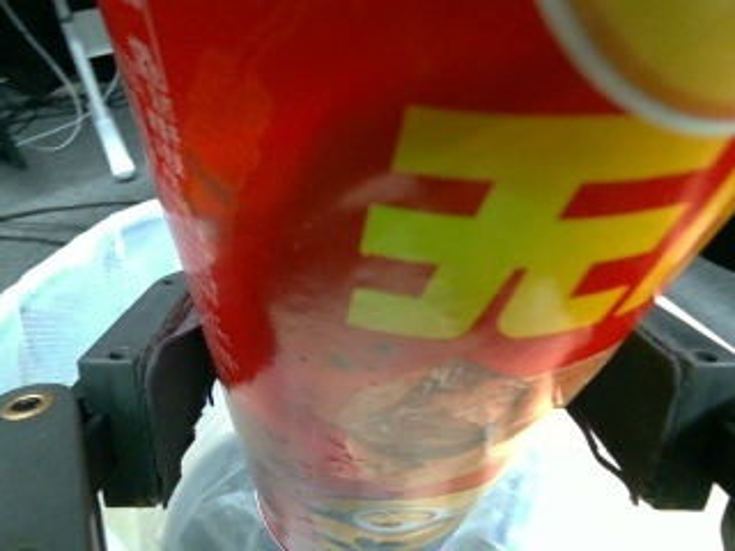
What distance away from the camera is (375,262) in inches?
1.81

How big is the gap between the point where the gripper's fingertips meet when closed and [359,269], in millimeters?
68

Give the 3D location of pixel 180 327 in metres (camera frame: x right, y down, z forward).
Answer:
(-0.031, 0.009, 0.081)

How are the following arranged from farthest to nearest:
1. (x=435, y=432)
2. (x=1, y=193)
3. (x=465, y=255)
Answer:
1. (x=1, y=193)
2. (x=435, y=432)
3. (x=465, y=255)

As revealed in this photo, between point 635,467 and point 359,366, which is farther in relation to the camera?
point 635,467

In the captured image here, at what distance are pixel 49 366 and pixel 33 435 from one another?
0.208m

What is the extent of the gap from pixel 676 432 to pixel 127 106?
2124 mm

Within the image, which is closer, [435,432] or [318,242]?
[318,242]

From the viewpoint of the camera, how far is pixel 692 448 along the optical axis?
79 mm

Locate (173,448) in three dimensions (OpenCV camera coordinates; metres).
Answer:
(-0.032, 0.028, 0.080)

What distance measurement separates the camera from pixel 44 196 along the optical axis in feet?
4.924

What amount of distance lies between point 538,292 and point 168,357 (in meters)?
0.055

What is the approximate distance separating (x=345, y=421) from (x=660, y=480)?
52 mm

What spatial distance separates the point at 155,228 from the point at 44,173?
164.8 centimetres

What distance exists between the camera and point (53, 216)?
4.772 ft

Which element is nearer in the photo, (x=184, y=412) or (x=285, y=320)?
(x=285, y=320)

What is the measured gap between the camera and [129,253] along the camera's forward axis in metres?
0.257

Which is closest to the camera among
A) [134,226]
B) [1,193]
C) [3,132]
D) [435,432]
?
[435,432]

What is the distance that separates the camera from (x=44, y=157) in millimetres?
1624

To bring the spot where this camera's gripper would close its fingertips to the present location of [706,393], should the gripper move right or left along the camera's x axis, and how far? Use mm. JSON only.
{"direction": "right", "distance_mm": 47}

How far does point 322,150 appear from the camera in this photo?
3.9 cm

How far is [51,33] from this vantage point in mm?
1579

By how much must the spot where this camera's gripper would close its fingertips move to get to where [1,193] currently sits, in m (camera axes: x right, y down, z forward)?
(-1.157, -0.264, 1.382)

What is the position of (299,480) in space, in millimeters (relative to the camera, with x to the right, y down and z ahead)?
(-11, 34, 82)

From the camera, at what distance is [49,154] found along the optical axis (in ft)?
5.354

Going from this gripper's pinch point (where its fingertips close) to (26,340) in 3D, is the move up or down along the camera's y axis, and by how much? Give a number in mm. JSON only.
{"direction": "down", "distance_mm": 22}

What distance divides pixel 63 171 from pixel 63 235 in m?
0.304
